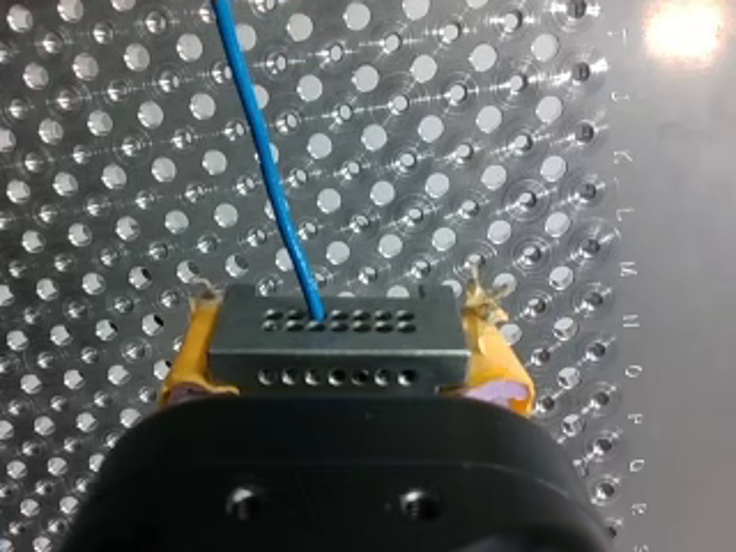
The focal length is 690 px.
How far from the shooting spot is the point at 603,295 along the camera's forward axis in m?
0.256

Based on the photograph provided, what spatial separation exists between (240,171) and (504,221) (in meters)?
0.098

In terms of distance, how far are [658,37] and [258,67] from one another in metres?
0.133

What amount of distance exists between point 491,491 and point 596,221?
18.9 cm

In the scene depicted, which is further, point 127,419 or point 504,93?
point 127,419

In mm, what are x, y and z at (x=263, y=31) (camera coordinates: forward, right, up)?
(239, -36, 85)

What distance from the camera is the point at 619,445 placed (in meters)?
0.272

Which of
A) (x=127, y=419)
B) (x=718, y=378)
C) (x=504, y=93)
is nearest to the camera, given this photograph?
(x=504, y=93)

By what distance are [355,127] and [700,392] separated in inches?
6.34

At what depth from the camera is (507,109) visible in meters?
0.240

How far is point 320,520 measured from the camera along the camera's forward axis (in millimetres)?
72

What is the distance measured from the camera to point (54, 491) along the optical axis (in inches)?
11.91

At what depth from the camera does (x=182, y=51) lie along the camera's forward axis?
243mm

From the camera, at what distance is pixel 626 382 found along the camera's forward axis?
0.265 m

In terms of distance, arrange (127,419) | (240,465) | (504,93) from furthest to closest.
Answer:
(127,419) > (504,93) > (240,465)

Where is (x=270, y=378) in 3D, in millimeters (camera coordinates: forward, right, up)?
(118, -17, -18)

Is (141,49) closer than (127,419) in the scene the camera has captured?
Yes

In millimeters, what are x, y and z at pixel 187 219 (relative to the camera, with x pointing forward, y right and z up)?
(261, -69, 22)

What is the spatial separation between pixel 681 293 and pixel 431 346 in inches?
6.56

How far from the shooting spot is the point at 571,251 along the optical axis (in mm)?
252

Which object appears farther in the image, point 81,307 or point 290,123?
point 81,307

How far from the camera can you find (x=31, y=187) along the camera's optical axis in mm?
263
